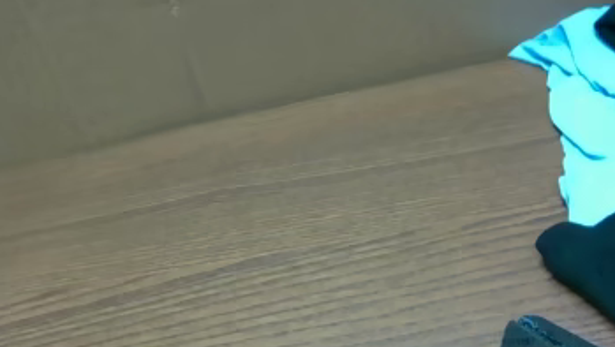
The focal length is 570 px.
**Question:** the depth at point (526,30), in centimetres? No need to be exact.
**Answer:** It's roughly 62 cm from the lens.

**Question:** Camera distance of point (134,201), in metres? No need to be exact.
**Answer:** It's roughly 0.52 m from the lens.

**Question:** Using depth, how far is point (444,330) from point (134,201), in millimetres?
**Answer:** My estimate is 305 mm.

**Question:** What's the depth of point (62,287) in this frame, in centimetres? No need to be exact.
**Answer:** The depth is 42 cm.

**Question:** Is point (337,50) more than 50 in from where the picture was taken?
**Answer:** No.

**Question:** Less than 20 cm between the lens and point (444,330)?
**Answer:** No.

